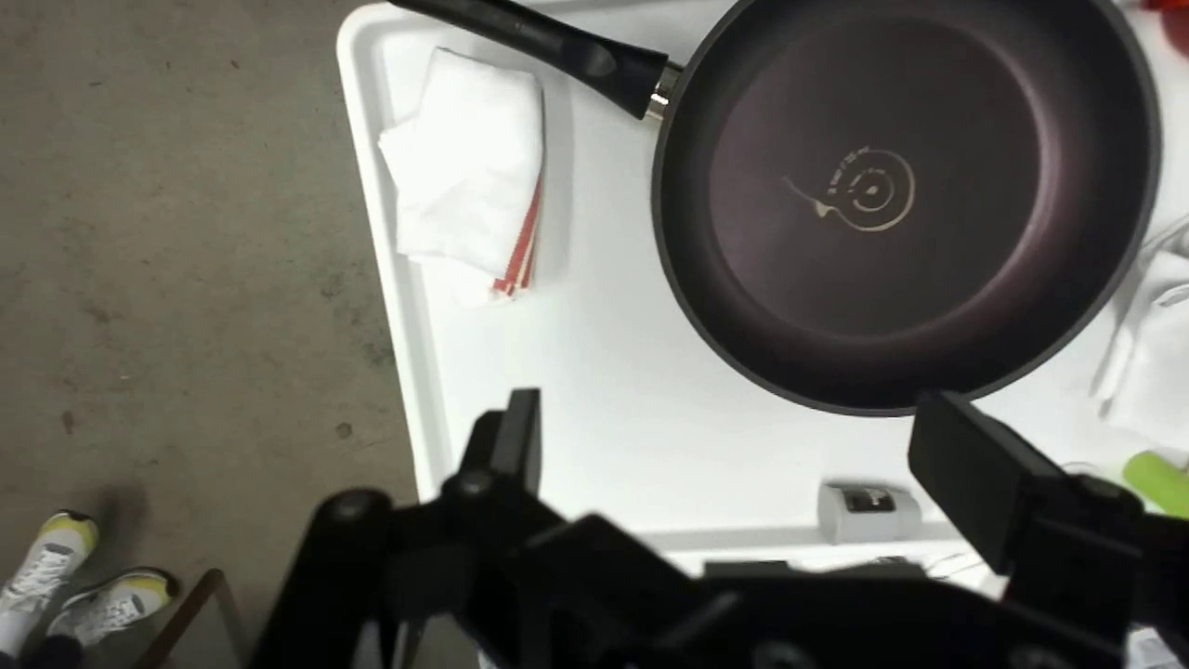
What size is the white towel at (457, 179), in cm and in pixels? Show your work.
Actual size: about 15.0 cm
Edge pixels: (449, 280), (468, 59)
Apparent size = sqrt((468 - 449)^2 + (280 - 59)^2) = 222 px
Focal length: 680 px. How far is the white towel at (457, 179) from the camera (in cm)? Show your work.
Distance = focal length * actual size / apparent size = 680 * 15.0 / 222 = 45.9 cm
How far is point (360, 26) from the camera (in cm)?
46.9
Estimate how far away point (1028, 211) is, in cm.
47.5
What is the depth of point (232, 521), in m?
1.529
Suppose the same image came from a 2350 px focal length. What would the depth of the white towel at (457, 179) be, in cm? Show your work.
Distance = focal length * actual size / apparent size = 2350 * 15.0 / 222 = 158.8 cm
